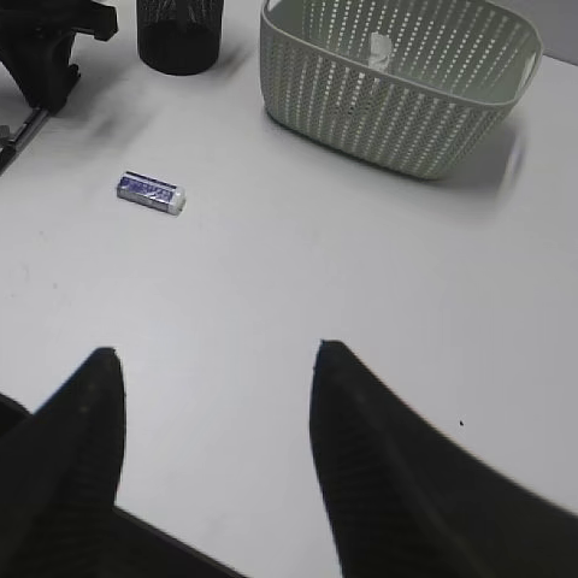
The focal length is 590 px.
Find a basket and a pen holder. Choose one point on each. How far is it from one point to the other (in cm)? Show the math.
Basket: at (464, 60), depth ≈ 51.9 cm
Pen holder: at (178, 30), depth ≈ 50.7 cm
Gap across the image ≈ 24.9 cm
Depth gap = 51.9 - 50.7 = 1.2 cm
Total distance = √(gap across the image² + depth gap²) = √(24.9² + 1.2²) = 24.9 cm
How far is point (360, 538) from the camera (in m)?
0.091
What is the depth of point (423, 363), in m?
0.376
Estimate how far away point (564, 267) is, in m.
0.436
